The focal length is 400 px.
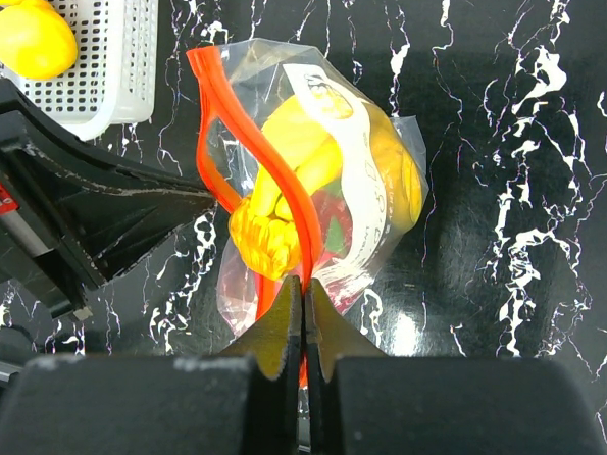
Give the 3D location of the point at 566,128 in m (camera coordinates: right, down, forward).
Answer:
(0.220, -0.083, 0.329)

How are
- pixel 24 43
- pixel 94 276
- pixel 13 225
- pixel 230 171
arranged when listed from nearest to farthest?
pixel 13 225 < pixel 94 276 < pixel 230 171 < pixel 24 43

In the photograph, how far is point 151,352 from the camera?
17.56 inches

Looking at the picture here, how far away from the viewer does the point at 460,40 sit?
13.76 inches

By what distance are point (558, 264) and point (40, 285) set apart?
370mm

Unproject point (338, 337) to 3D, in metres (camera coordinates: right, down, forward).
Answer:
(0.008, 0.025, 0.089)

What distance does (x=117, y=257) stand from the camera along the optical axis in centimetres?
22.4

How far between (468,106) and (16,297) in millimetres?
559

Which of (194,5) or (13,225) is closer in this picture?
(13,225)

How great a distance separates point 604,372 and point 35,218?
417 millimetres

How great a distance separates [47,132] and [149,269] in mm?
285

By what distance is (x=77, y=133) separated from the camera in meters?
0.334

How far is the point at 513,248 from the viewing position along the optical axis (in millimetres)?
343

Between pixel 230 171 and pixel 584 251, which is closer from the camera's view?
pixel 230 171

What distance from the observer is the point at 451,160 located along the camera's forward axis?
35.5 cm

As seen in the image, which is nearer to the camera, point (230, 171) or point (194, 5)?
point (230, 171)

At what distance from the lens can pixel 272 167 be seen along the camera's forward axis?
0.136m

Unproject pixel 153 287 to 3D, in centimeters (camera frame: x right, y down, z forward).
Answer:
(-16.6, 6.6, 44.2)

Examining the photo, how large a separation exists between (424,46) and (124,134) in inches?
12.81

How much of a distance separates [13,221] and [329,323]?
0.446 ft

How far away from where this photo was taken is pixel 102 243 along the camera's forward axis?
0.692 feet

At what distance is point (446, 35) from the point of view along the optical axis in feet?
1.157

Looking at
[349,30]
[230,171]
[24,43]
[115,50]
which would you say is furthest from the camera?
[24,43]
